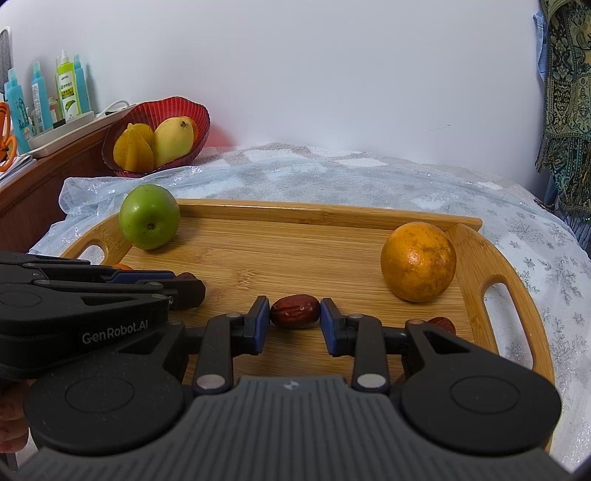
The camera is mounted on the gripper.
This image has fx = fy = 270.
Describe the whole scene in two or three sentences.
A black robotic gripper holds a small dark reddish-brown fruit above a wooden tray with other fruit on it. The tray rests on a pale, patterned cloth against a plain light wall. Bottles and a bowl of yellow fruit are in the background on the left, and a patterned fabric hangs on the right.
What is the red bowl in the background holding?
Yellow fruit is in the red bowl.
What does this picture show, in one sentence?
It shows a black gripper grasping a small dark fruit over a wooden tray of fruit.
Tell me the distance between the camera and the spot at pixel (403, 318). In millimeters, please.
The scene depth at the spot at pixel (403, 318) is 167 mm.
